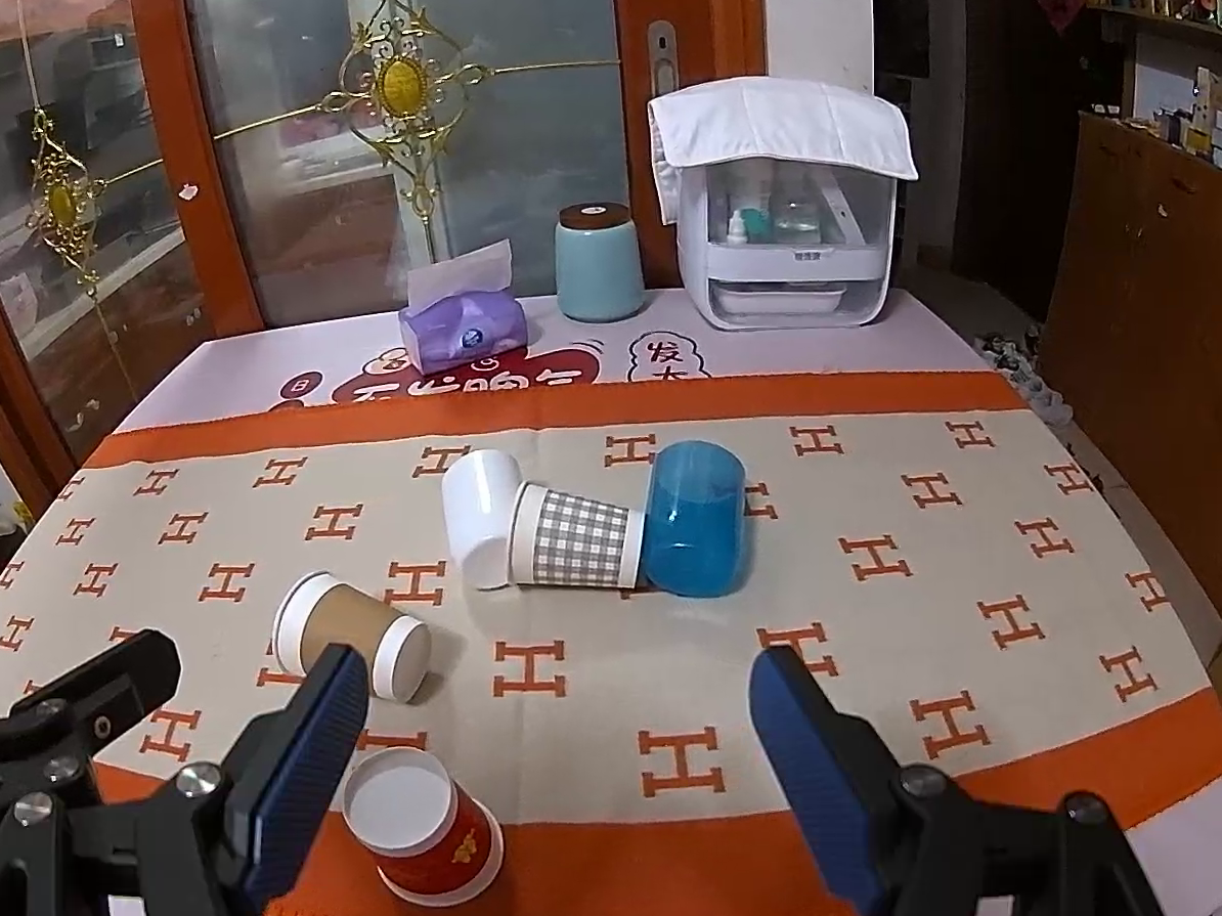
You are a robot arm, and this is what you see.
foreground pick, the purple tissue pack near (480, 323) vs the red paper cup near (440, 845) = red paper cup
the purple tissue pack near (480, 323) maximum length (inches) = 5.7
the white cup near (480, 485) → the red paper cup near (440, 845) length (inches) = 10.2
